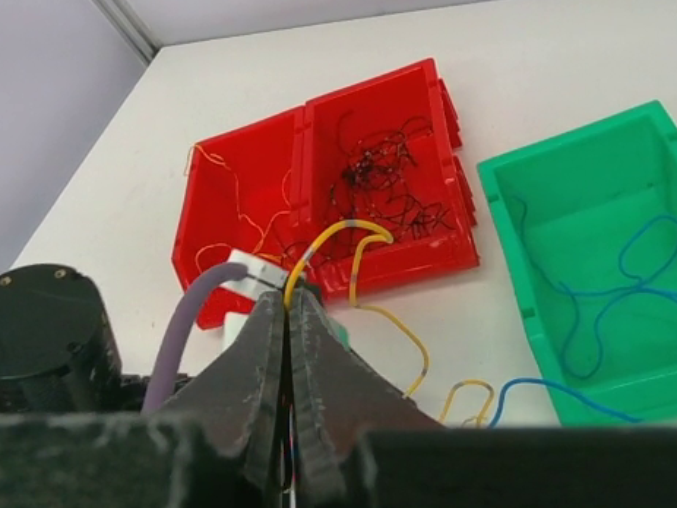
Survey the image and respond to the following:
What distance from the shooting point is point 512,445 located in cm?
3.4

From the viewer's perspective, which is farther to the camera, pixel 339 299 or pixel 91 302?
pixel 339 299

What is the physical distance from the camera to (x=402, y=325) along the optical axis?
0.490m

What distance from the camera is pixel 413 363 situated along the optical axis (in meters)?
0.470

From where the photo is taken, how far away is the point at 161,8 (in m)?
0.891

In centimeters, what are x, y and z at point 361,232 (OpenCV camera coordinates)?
(1.9, -1.9, 54.4)

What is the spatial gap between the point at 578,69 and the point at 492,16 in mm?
133

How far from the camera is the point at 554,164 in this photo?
17.10 inches

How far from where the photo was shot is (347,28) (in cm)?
75.4

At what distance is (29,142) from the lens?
0.835 m

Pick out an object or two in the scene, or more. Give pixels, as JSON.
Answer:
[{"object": "thin yellow wire", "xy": [356, 224]}]

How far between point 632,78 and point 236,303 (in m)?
0.378

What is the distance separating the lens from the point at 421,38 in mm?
682

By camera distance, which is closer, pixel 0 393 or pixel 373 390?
pixel 373 390

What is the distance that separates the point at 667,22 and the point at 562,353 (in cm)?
32.5

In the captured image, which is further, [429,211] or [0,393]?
[429,211]

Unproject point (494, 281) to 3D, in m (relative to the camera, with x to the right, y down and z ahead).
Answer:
(0.115, 0.020, 0.480)

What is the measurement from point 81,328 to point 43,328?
0.015 m
